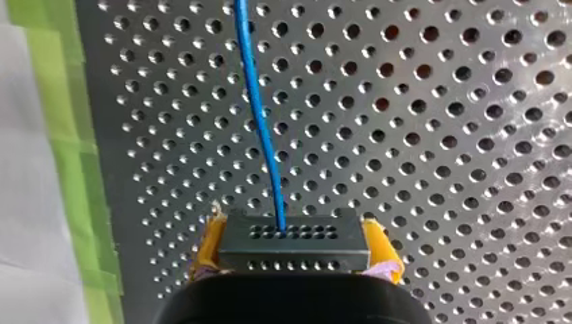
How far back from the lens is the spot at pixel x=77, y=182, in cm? 32.0 centimetres, roughly.
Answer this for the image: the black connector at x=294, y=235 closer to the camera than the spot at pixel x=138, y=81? yes
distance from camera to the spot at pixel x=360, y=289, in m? 0.082 metres from the camera.
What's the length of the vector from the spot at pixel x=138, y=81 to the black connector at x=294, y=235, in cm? It's about 19.8 centimetres.
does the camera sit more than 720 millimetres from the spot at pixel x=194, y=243 no
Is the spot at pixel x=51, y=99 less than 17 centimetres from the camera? no
